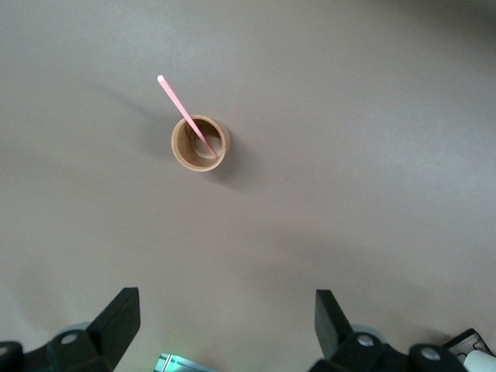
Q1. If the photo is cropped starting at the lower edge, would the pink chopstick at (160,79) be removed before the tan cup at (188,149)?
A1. No

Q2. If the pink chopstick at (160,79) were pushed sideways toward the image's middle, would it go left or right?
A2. Right

